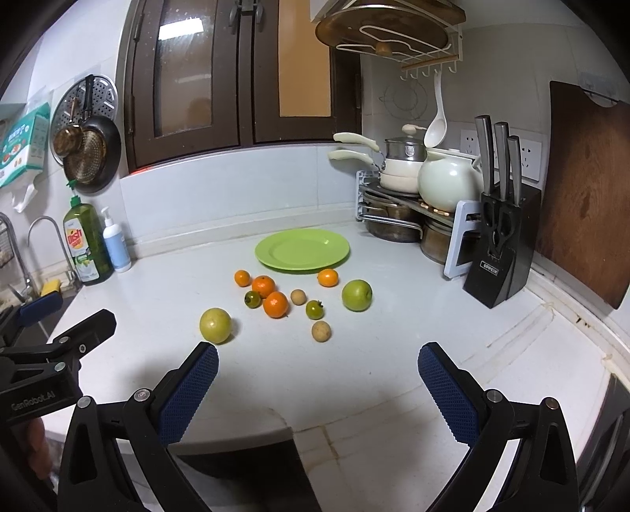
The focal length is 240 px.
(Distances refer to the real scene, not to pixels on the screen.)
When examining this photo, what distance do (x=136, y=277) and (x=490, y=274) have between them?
2.603ft

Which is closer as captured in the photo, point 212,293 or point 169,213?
point 212,293

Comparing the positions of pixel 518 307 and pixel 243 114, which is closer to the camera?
pixel 518 307

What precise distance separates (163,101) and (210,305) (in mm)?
636

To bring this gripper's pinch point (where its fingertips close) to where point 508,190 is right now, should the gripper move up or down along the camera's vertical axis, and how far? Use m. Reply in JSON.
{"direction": "up", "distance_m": 0.166}

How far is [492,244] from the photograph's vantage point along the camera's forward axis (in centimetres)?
35.2

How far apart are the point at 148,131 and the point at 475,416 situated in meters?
0.848

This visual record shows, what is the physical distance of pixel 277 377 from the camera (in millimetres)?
278

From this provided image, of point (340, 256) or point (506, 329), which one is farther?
point (340, 256)

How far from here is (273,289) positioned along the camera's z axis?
1.382ft

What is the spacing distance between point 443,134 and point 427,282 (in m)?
0.357

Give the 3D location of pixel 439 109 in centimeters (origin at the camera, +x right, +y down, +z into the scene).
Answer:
(30.2, -40.3, 45.2)

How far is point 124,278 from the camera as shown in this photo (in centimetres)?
49.1

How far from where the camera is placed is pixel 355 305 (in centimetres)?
37.3

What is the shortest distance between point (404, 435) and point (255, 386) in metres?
0.182

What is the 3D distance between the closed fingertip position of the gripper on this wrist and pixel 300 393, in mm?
169

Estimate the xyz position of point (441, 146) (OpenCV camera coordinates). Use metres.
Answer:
(0.361, -0.363, 0.573)

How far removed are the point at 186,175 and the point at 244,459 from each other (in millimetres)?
654

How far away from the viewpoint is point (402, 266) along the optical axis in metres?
0.521

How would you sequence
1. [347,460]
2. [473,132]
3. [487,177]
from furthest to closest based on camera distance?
[473,132] → [487,177] → [347,460]

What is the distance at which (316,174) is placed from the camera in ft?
2.254

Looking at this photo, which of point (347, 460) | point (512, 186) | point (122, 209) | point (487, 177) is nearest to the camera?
point (347, 460)

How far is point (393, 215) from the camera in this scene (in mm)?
596

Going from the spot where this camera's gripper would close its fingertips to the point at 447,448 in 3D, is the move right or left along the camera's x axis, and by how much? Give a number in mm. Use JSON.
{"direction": "right", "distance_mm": 135}

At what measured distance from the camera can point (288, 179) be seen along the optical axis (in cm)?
66.7

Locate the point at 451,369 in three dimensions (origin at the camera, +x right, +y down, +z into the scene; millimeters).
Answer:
(54, 40, 82)

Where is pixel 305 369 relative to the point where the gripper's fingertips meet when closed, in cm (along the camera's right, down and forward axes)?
(-1.7, 8.9, 16.1)
